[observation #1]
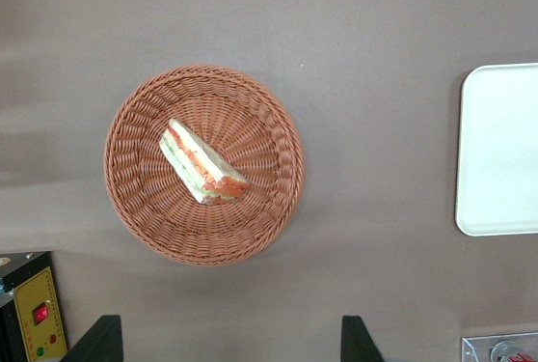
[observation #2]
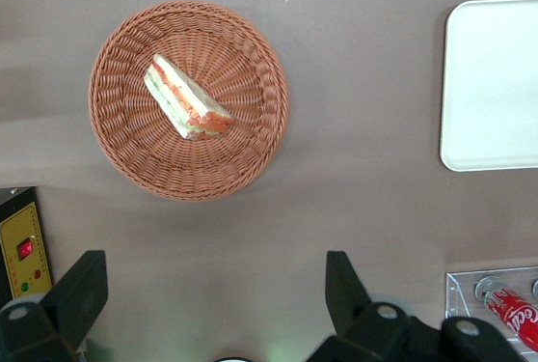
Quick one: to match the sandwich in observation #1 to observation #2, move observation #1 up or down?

up

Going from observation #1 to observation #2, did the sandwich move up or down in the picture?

up

